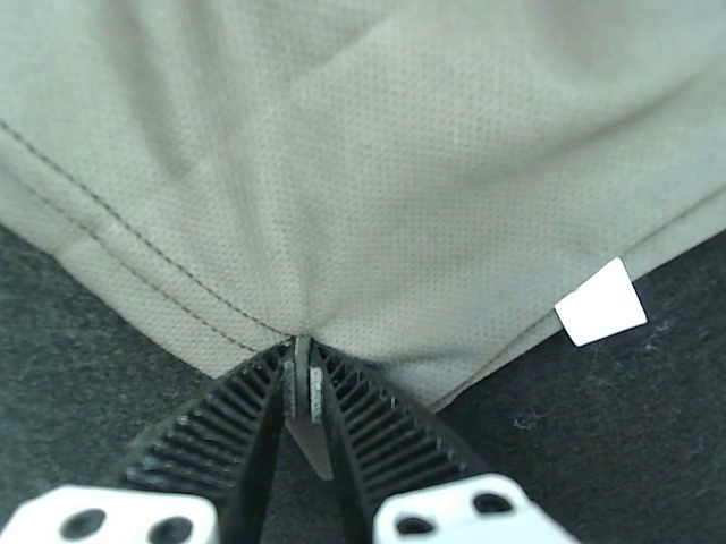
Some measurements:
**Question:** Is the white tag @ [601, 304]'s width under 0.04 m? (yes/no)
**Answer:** Yes

